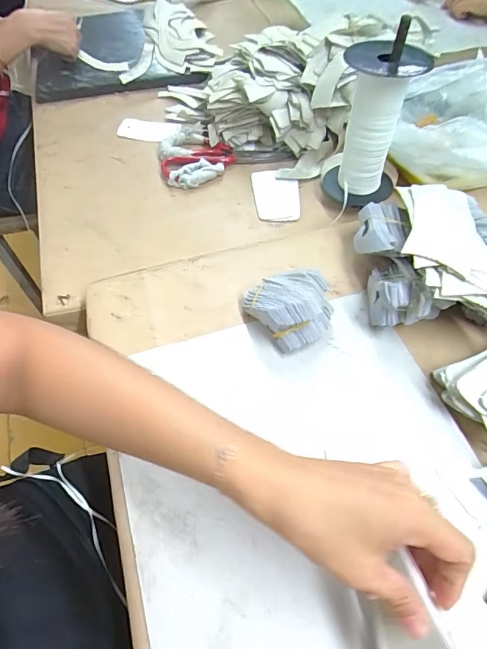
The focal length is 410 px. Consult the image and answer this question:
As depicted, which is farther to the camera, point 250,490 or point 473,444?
point 473,444

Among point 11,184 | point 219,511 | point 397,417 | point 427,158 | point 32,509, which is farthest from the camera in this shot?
point 11,184

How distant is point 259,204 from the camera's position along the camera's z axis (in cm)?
58.4

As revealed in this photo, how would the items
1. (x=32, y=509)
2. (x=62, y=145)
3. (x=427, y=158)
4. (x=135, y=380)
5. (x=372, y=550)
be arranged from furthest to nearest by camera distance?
(x=62, y=145) → (x=427, y=158) → (x=32, y=509) → (x=135, y=380) → (x=372, y=550)

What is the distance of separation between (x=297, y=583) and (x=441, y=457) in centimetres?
16.8

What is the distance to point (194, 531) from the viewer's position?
0.33 metres

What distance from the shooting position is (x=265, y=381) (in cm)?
41.1

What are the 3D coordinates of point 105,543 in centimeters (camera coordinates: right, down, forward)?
(-14.6, 23.2, 43.0)

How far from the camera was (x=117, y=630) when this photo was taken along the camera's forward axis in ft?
1.21

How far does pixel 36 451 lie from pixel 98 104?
589mm

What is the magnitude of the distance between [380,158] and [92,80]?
1.804ft

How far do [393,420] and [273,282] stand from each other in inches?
7.18

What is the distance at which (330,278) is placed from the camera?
0.48 meters

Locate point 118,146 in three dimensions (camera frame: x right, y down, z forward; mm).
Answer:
(-206, -293, 668)

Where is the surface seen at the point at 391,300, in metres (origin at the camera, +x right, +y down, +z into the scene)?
(0.140, -0.022, 0.384)

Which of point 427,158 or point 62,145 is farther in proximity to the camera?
point 62,145

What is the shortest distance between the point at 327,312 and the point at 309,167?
31.2 centimetres

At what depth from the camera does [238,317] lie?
17.66 inches

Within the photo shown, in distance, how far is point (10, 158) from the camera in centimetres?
81.4

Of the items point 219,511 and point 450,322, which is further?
point 450,322

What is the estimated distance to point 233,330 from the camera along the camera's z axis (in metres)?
0.43

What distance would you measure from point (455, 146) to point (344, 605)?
509 millimetres

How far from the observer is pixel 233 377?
1.355 ft
